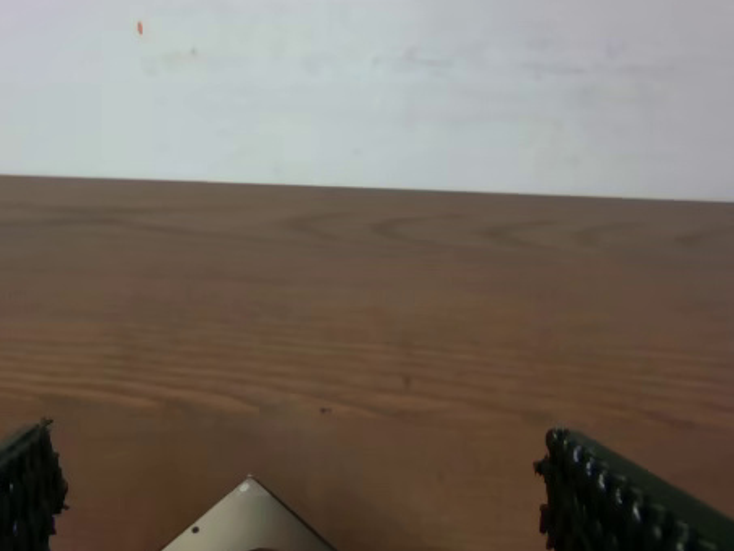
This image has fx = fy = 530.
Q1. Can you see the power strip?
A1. no

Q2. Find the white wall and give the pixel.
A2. x=328, y=67

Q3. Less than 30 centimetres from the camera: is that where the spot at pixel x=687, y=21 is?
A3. no

